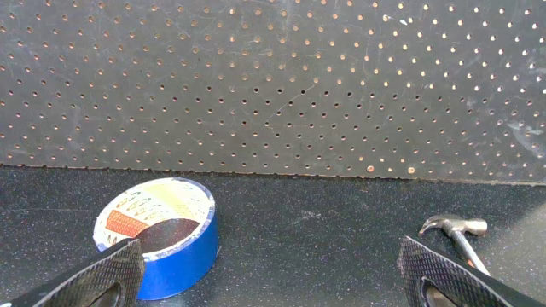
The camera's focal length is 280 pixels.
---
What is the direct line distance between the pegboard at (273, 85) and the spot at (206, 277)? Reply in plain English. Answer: That's roughly 19.9 centimeters.
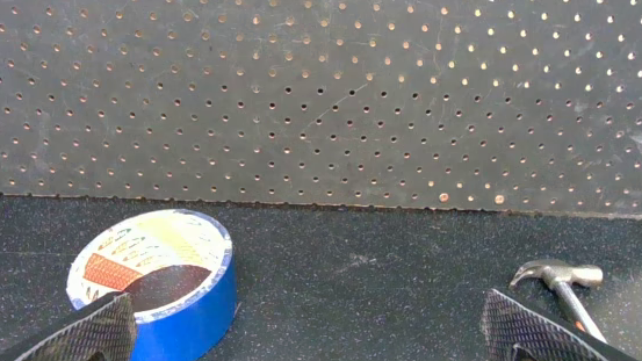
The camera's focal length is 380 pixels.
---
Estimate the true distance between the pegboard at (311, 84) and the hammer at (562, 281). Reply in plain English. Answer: About 23.3 centimeters, straight-line.
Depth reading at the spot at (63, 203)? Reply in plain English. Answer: It's 33.1 centimeters away.
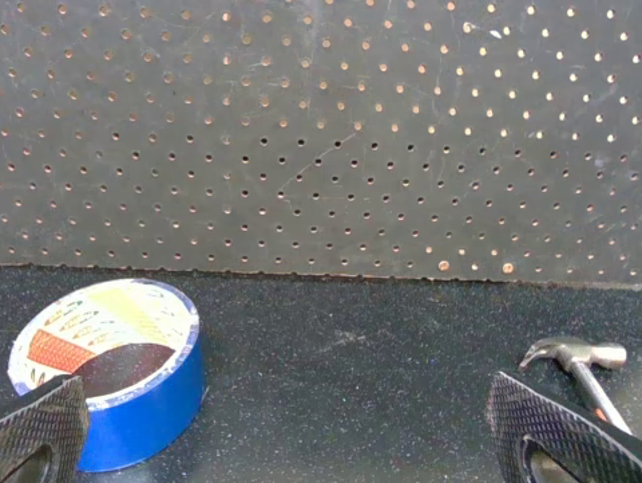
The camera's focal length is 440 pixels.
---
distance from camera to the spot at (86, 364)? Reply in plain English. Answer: Roughly 25.6 centimeters.
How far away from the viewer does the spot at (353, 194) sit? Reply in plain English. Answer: Close to 32.1 centimeters.
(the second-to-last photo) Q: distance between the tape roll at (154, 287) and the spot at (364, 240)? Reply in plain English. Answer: Approximately 16.4 centimeters.
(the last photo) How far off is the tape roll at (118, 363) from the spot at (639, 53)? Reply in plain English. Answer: Looks like 38.7 centimeters.
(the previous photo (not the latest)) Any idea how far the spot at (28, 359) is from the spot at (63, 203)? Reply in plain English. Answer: approx 32.4 centimeters
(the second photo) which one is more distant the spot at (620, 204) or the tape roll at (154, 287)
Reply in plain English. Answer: I think the spot at (620, 204).
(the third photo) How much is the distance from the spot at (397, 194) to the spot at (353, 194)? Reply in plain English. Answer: Best guess: 3.2 centimeters.
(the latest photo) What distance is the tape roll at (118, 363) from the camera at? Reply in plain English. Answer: Close to 26.0 centimeters.
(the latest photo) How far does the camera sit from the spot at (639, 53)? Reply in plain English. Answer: Close to 30.0 centimeters.
